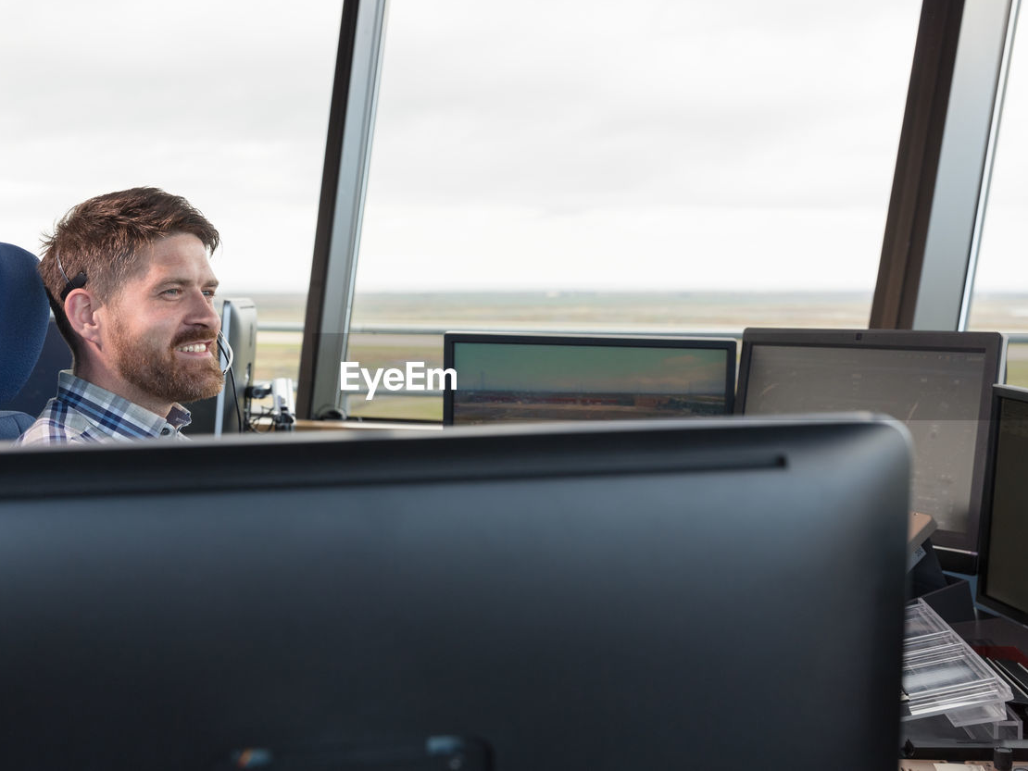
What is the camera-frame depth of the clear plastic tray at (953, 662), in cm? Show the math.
Edge pixels: (923, 598), (923, 718)
Real size across the line of sight ≈ 15.1 cm
Apparent size = 718 - 598 = 120 px
Focal length ≈ 900 px
Distance from the camera = focal length · real size / apparent size = 900 · 15.1 / 120 = 113.2 cm
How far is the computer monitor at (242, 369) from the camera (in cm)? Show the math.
Edge pixels: (229, 298), (215, 434)
Real size across the line of sight ≈ 38.0 cm
Apparent size = √((229 - 215)² + (434 - 298)²) = 137 px
Distance from the camera = focal length · real size / apparent size = 900 · 38.0 / 137 = 249.6 cm
